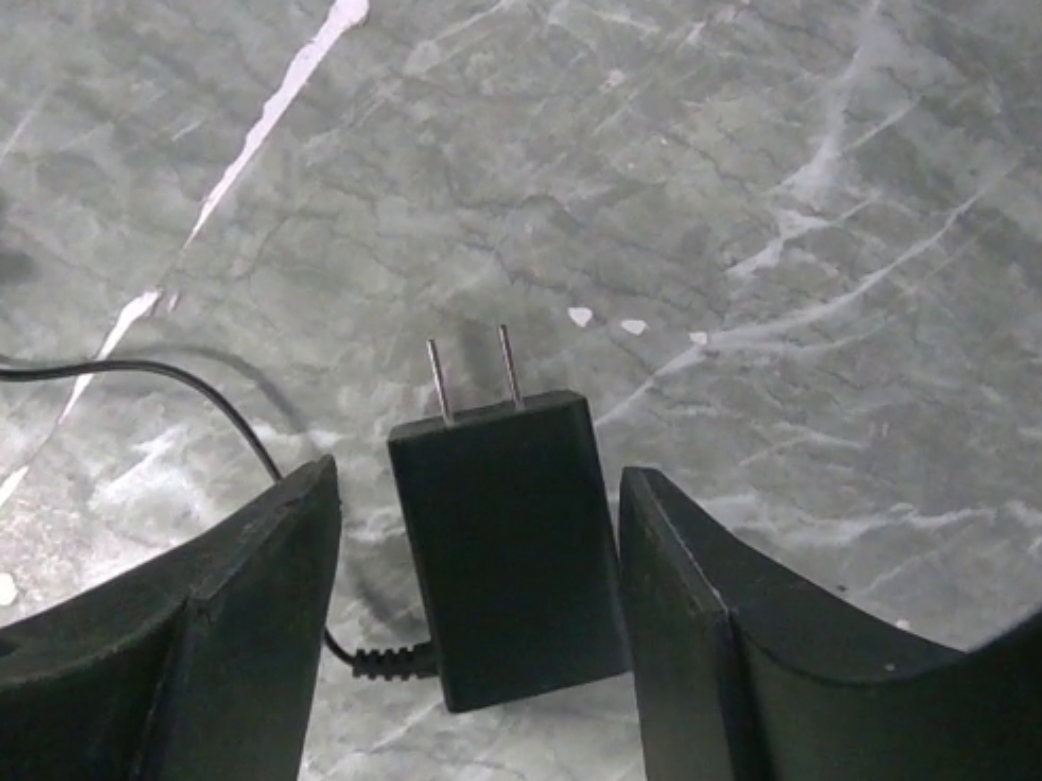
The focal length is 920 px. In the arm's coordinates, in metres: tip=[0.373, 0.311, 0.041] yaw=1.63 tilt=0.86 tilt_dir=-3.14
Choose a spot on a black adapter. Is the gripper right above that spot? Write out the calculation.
Black adapter: pixel (501, 546)
Spot straight below the gripper: (482, 486)
Error right in the picture ≈ 0.003 m
Error up in the picture ≈ -0.009 m
Picture right, in the arm's axes = (cos(yaw), sin(yaw)) = (cos(1.63), sin(1.63)) = (-0.059, 0.998)
Picture up, in the arm's axes = (-sin(yaw), cos(yaw)) = (-0.998, -0.059)
Move = error right · picture right + error up · picture up = 0.003 · (-0.059, 0.998) + (-0.009) · (-0.998, -0.059) = (0.009, 0.004) m
New position = tip + move = (0.373, 0.311) + (0.009, 0.004) = (0.382, 0.315) m
Distance to move = √(0.009² + 0.004²) = 0.010 m
Lined up (within 0.02 m)? 0.010 < 0.02, so yes
